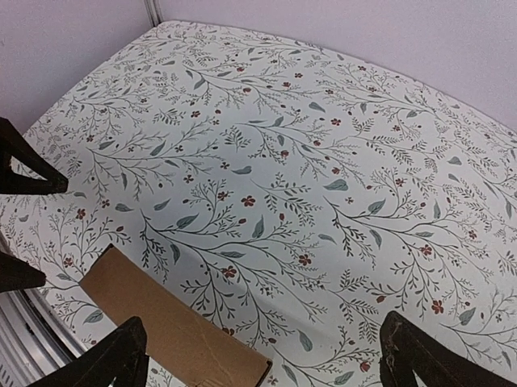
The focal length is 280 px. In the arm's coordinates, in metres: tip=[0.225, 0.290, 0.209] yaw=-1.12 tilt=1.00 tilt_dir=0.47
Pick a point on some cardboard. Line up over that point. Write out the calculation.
Cardboard: at (203, 356)
Going straight down, the gripper lands at: (271, 343)
Offset right in the picture ≈ -0.049 m
Offset up in the picture ≈ -0.013 m
Picture right, in the arm's axes = (cos(yaw), sin(yaw)) = (cos(-1.12), sin(-1.12)) = (0.436, -0.900)
Picture up, in the arm's axes = (-sin(yaw), cos(yaw)) = (0.900, 0.436)
Move = offset right × picture right + offset up × picture up = -0.049 × (0.436, -0.900) + (-0.013) × (0.900, 0.436) = (-0.033, 0.038) m
Goal = tip + move = (0.225, 0.290) + (-0.033, 0.038) = (0.192, 0.328) m
Distance to move = √((-0.033)² + 0.038²) = 0.050 m
Already lined up (within 0.02 m)? 0.050 ≥ 0.02, so no
